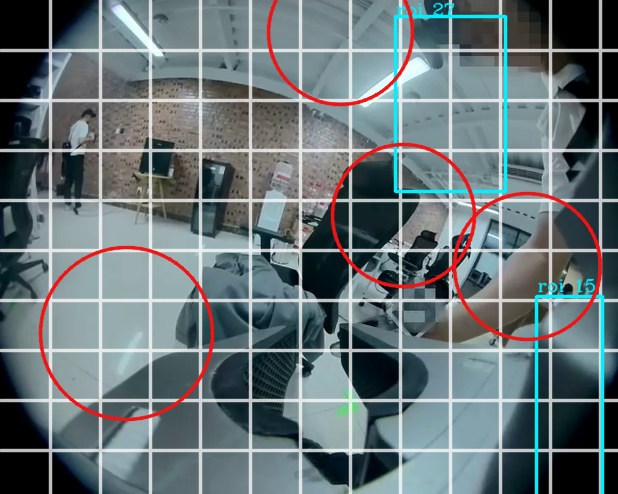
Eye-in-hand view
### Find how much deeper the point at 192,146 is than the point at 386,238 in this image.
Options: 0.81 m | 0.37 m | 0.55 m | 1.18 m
1.18 m

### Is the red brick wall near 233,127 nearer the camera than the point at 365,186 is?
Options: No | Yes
No

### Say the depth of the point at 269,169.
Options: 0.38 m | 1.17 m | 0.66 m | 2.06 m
2.06 m

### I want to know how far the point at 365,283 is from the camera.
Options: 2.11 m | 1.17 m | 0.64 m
2.11 m

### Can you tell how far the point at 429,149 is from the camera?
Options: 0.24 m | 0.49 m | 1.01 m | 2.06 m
2.06 m

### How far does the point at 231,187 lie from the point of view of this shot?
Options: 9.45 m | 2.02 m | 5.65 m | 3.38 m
2.02 m

